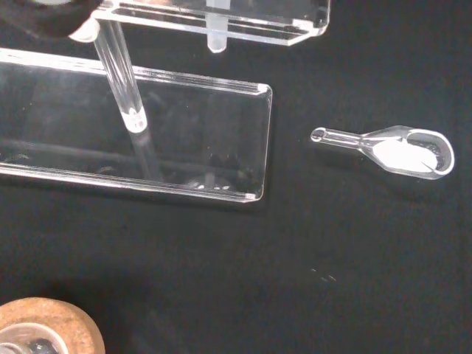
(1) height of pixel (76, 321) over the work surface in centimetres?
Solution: Roughly 2.7 cm.
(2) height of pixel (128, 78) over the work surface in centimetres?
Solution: Roughly 7.5 cm.
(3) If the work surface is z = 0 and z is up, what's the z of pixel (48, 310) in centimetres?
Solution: Roughly 2.9 cm.
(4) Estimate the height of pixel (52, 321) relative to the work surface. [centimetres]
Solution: Roughly 3.1 cm.
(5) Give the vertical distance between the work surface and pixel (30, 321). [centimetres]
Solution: Roughly 3.3 cm.
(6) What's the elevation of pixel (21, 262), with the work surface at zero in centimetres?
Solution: Roughly 0.0 cm.
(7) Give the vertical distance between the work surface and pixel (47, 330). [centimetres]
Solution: Roughly 3.2 cm.
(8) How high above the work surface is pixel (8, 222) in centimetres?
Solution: Roughly 0.0 cm.
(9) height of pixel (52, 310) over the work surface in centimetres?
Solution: Roughly 2.9 cm.
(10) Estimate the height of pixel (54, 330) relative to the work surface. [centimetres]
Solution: Roughly 3.2 cm.
